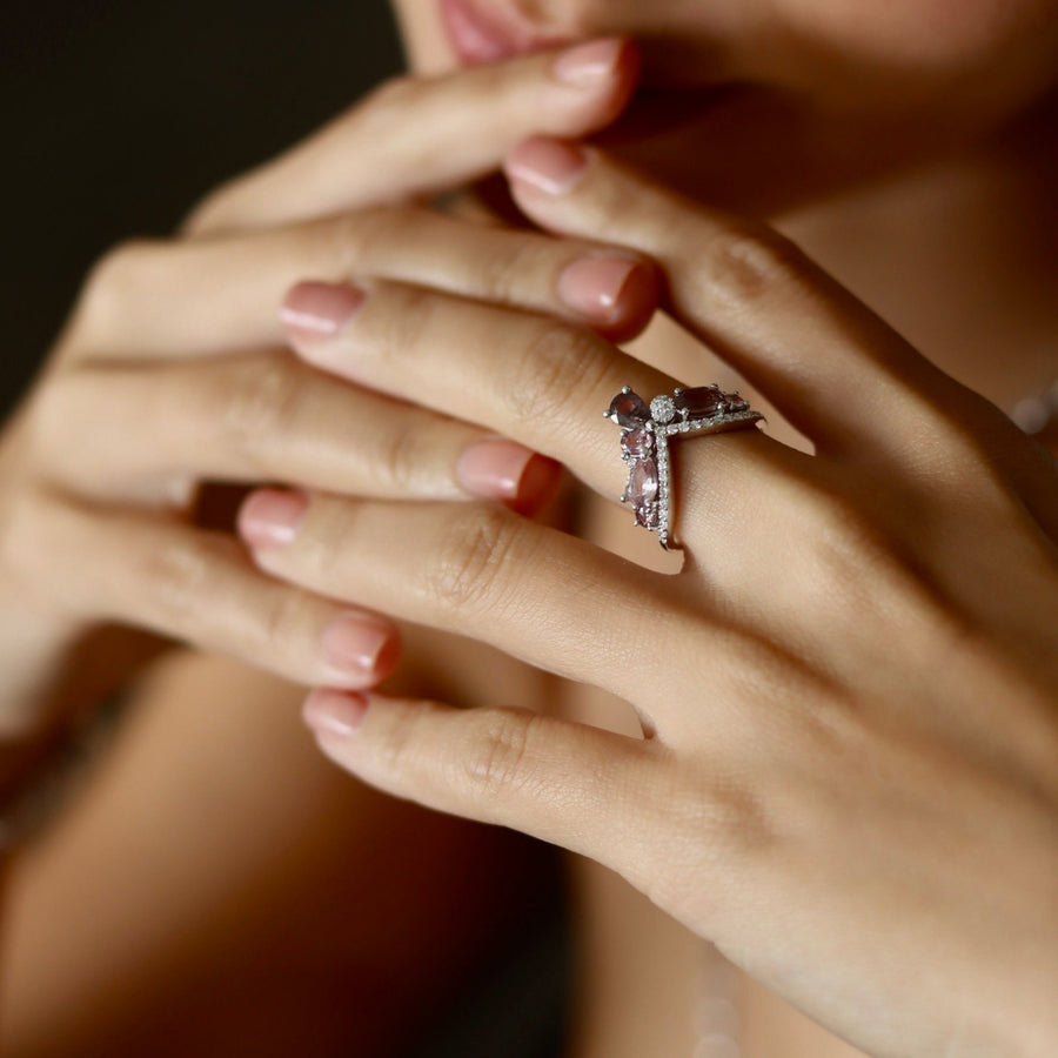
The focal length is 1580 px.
the ring located at (655, 443) breadth (meters): 0.019
distance camera to the ring located at (655, 443) (meters): 0.205
